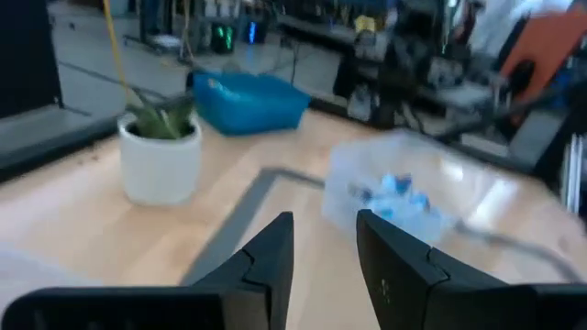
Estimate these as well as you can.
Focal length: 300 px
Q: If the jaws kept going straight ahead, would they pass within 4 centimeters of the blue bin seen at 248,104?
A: Nope.
